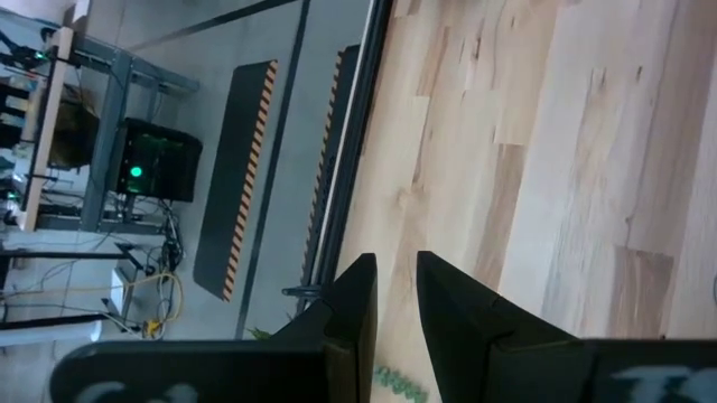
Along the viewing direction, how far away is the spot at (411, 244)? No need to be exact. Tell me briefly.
The spot at (411, 244) sits about 46 centimetres away.
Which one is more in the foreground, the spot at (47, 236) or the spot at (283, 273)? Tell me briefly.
Going with the spot at (283, 273).
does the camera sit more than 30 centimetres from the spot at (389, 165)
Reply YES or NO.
YES
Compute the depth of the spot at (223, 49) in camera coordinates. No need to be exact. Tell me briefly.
Approximately 269 centimetres.
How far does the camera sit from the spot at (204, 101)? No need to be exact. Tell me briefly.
Approximately 277 centimetres.
